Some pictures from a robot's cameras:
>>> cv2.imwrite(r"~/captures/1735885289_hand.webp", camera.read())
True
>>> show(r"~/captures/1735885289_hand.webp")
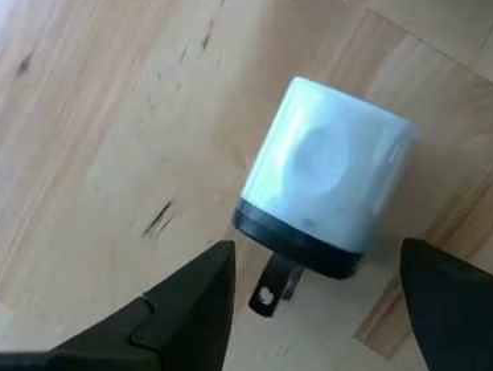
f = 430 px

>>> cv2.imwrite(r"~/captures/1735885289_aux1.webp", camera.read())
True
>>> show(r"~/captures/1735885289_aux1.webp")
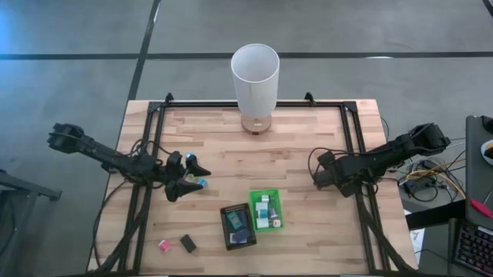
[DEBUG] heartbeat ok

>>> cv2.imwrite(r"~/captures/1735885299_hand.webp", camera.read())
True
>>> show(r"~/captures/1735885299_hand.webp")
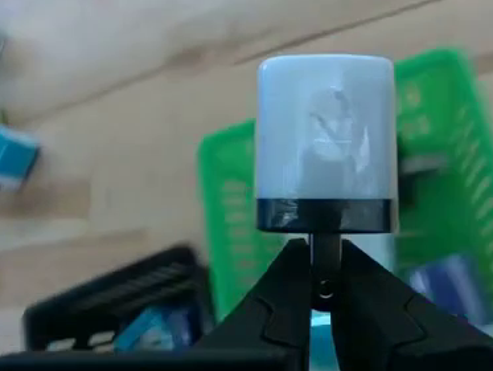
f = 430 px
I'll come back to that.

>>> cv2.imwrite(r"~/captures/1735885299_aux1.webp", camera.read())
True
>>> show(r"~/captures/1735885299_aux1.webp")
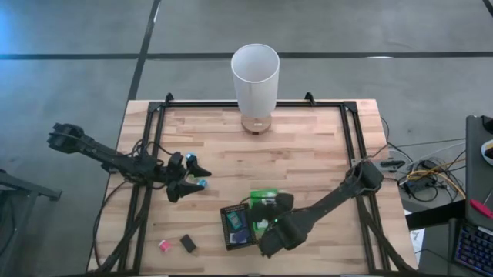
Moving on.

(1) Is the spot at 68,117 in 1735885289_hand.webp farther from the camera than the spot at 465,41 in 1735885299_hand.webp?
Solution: no
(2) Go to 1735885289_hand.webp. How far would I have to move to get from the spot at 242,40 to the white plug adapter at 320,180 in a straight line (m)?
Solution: roughly 0.050m
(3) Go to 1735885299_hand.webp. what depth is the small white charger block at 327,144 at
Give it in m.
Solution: roughly 0.087m
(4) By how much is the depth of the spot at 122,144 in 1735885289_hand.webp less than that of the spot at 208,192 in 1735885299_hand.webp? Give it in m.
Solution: 0.060m
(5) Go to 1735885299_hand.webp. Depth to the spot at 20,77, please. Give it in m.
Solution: roughly 0.365m
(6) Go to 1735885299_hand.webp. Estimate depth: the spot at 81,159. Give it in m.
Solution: roughly 0.311m
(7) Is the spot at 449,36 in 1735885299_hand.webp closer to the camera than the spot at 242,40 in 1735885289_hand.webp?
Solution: no
